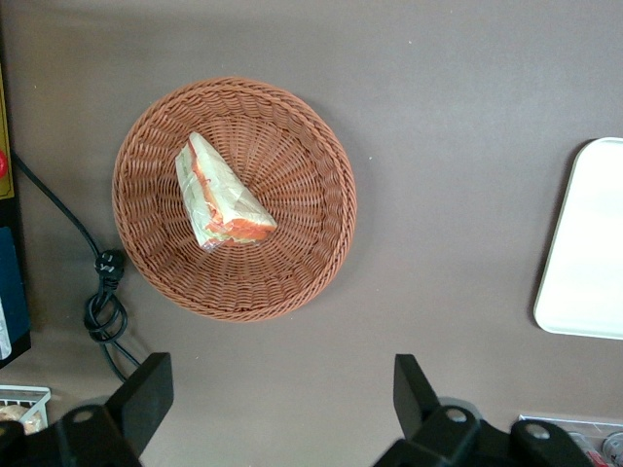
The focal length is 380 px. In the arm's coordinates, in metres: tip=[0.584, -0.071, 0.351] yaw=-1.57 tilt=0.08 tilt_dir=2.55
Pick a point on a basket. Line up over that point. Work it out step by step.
Basket: pixel (284, 153)
Spot straight below the gripper: (314, 219)
Error right in the picture ≈ -0.036 m
Error up in the picture ≈ 0.085 m
Picture right, in the arm's axes = (cos(yaw), sin(yaw)) = (cos(-1.57), sin(-1.57)) = (0.001, -1.000)
Picture up, in the arm's axes = (-sin(yaw), cos(yaw)) = (1.000, 0.001)
Move = error right * picture right + error up * picture up = -0.036 * (0.001, -1.000) + 0.085 * (1.000, 0.001) = (0.085, 0.036) m
Goal = tip + move = (0.584, -0.071) + (0.085, 0.036) = (0.669, -0.035) m
Distance to move = sqrt(0.085^2 + 0.036^2) = 0.092 m
Lined up already (within 0.02 m)? 0.092 >= 0.02, so no
